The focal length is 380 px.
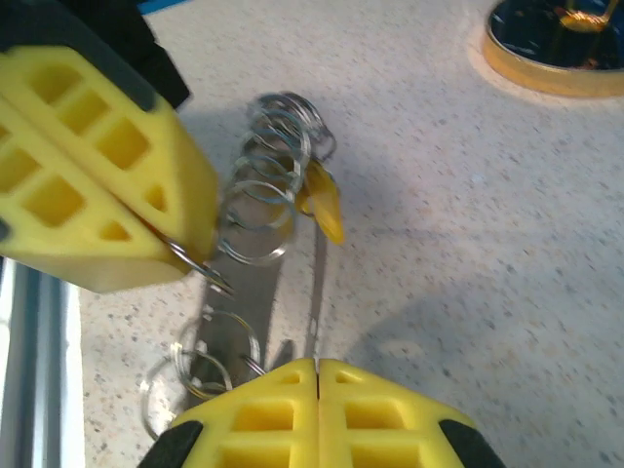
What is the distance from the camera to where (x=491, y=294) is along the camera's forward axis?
0.214 metres

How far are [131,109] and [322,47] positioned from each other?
0.350 m

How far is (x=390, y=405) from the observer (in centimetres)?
7.1

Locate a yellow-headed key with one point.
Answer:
[328, 206]

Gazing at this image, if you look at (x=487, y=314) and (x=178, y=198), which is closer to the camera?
(x=178, y=198)

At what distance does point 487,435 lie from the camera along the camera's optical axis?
0.176 metres

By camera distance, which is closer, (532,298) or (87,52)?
(87,52)

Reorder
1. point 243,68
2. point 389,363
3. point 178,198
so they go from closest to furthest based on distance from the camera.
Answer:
point 178,198, point 389,363, point 243,68

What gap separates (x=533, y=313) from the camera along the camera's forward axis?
0.205 meters

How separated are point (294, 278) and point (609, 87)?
27.5cm

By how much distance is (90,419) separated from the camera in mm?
208

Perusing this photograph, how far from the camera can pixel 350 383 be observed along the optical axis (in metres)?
0.077

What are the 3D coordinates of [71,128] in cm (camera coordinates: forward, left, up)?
(8.8, 5.7, 2.6)

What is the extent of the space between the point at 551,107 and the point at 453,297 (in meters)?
0.188

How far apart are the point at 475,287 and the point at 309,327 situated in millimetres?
98

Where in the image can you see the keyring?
(267, 189)

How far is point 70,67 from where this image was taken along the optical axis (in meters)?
0.092

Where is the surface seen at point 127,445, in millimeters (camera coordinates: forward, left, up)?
(197, 97, -108)

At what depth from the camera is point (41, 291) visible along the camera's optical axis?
26.9 cm
